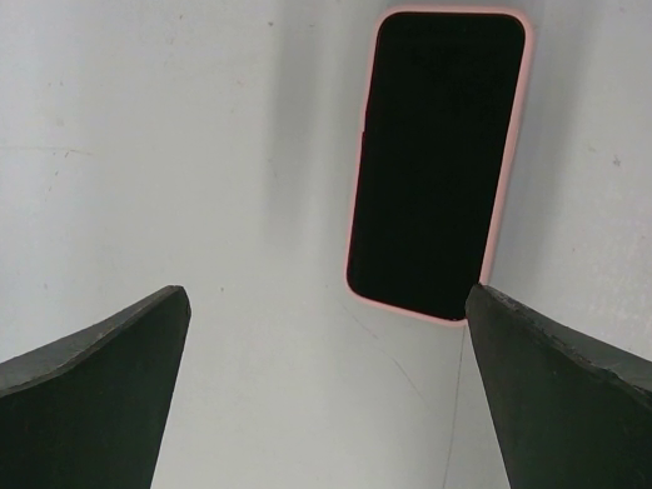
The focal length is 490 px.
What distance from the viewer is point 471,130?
0.23 metres

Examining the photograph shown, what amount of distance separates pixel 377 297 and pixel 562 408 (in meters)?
0.17

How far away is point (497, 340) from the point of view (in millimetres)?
124

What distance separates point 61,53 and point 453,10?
0.913 ft

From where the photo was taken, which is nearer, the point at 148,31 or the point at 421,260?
the point at 421,260

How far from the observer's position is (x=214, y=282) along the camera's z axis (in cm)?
32.9

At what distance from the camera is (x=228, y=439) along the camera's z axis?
0.35 meters

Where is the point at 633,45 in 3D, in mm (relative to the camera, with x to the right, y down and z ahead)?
(129, -83, 203)

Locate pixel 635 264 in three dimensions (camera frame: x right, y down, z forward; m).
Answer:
(0.138, 0.009, 0.218)

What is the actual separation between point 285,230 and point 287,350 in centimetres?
7.7

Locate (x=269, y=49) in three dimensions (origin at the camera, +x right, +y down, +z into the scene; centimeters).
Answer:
(-3.2, -11.1, 27.7)

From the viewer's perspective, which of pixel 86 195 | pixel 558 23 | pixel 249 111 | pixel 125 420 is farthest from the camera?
pixel 86 195

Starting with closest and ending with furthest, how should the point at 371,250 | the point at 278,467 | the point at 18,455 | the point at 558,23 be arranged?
the point at 18,455 < the point at 558,23 < the point at 371,250 < the point at 278,467

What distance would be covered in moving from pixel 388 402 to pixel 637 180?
17.2 cm

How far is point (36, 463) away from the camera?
0.245ft

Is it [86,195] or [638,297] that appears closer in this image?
[638,297]

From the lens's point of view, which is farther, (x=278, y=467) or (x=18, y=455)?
(x=278, y=467)

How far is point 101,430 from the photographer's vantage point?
9.5 cm

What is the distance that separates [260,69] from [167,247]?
138mm

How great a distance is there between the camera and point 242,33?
0.28 m

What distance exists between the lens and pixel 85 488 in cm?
9.0

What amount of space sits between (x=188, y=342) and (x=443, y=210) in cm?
20.6

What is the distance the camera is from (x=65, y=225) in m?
0.38
